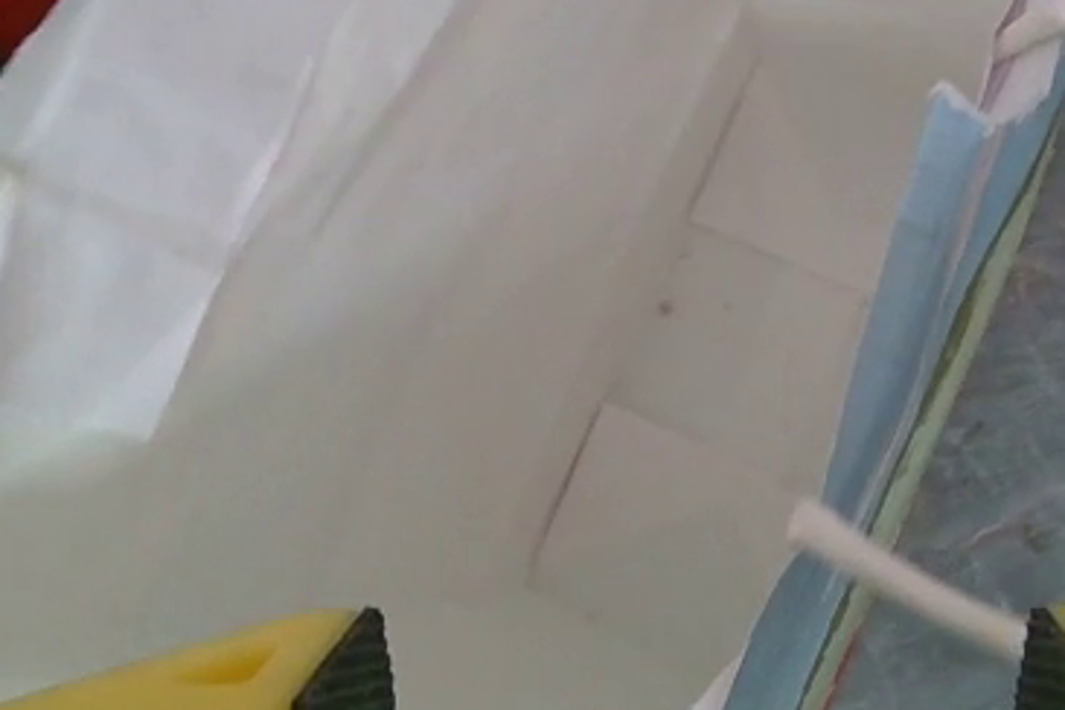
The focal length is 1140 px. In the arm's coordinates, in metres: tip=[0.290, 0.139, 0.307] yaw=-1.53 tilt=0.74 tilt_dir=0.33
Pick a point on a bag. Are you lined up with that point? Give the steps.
Bag: pixel (496, 176)
Where the gripper would land if lowered straight down: (926, 555)
Offset right in the image ≈ -0.090 m
Offset up in the image ≈ 0.093 m
Image right, in the arm's axes = (cos(yaw), sin(yaw)) = (cos(-1.53), sin(-1.53)) = (0.041, -0.999)
Image up, in the arm's axes = (-sin(yaw), cos(yaw)) = (0.999, 0.041)
Move = offset right × image right + offset up × image up = -0.090 × (0.041, -0.999) + 0.093 × (0.999, 0.041) = (0.089, 0.094) m
Target = tip + move = (0.290, 0.139) + (0.089, 0.094) = (0.379, 0.233) m
Length of the move = √(0.089² + 0.094²) = 0.129 m
Lined up (within 0.02 m)? 0.129 ≥ 0.02, so no
